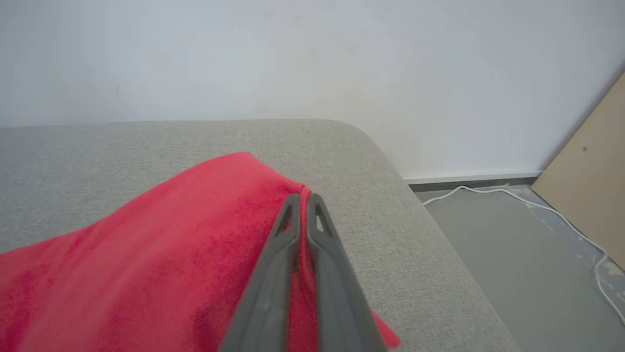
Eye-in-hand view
Range to the surface at (129, 133)? Reply in plain English. It's 0.232 meters away.
distance from the surface at (55, 132) to the surface at (129, 133)? Reply in plain English. Around 0.066 meters, point to point.
For the log: distance between the surface at (68, 138) and the surface at (202, 143)? Reply in plain English. They're about 0.119 meters apart.
Give me the range from the camera to the surface at (55, 132). Reply in plain English. That's 0.216 meters.
Measure how far the surface at (170, 135) and the surface at (62, 132) are from each other. Reply in plain English. approx 0.096 meters
Along the viewing direction, how far away is the surface at (62, 132)? Reply in plain English. Approximately 0.218 meters.
Along the viewing direction, how far away is the surface at (68, 138)? Reply in plain English. The camera is 0.213 meters from the surface at (68, 138).
